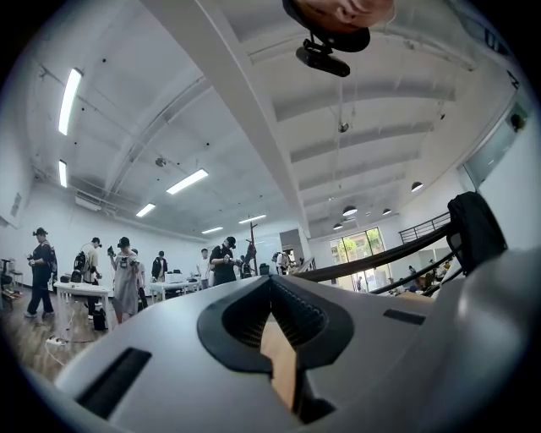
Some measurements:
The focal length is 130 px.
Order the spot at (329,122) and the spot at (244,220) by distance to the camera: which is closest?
The spot at (329,122)

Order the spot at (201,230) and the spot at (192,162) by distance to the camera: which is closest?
The spot at (192,162)

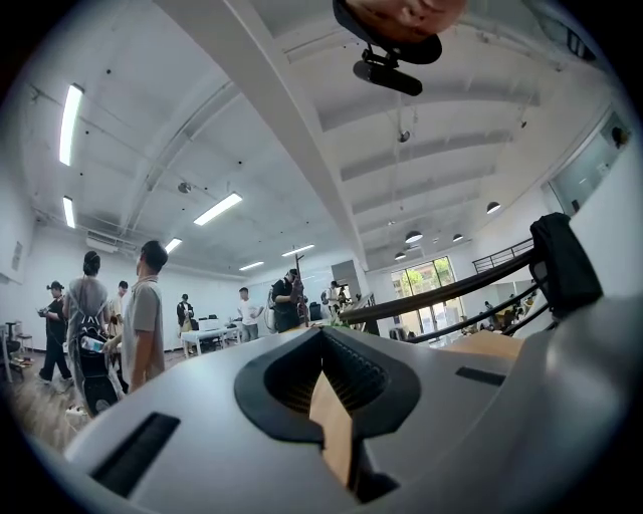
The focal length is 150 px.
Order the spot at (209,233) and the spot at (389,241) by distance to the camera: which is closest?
The spot at (209,233)

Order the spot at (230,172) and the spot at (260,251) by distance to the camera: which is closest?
The spot at (230,172)

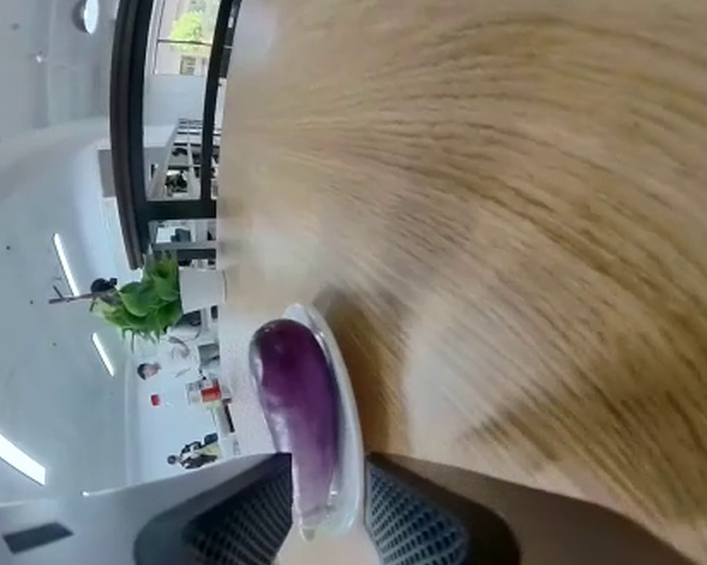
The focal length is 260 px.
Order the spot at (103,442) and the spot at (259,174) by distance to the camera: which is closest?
The spot at (259,174)

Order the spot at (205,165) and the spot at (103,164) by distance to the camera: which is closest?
The spot at (205,165)

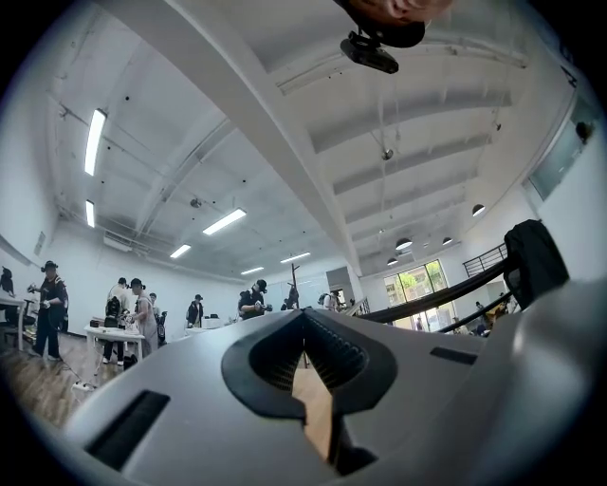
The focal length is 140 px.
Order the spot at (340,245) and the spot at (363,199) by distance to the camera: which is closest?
The spot at (340,245)

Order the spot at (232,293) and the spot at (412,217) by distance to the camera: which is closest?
The spot at (412,217)

